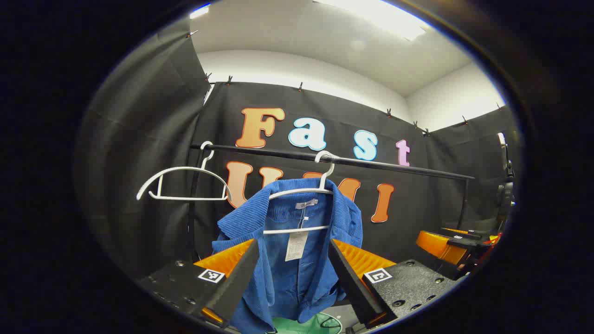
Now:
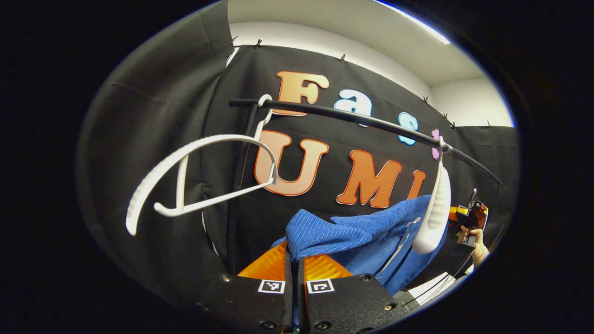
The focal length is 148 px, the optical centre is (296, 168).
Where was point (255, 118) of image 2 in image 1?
[202, 156]
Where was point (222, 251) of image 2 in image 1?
hidden
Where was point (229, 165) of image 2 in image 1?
[206, 189]
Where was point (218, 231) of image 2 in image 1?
[201, 244]
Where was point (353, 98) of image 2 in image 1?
[307, 126]
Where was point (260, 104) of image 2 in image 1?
[201, 148]
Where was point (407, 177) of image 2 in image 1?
[369, 192]
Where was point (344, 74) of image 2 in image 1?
[300, 103]
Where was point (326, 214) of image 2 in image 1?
hidden
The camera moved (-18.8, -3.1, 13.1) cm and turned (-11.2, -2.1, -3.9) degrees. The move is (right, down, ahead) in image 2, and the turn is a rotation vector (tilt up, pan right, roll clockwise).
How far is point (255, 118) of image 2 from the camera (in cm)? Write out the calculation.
In image 1: (202, 156)
Lens distortion: too large to triangulate
Depth ≈ 23.1 cm
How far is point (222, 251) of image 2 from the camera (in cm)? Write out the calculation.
In image 1: hidden, so can't triangulate
Depth ≈ 67.8 cm
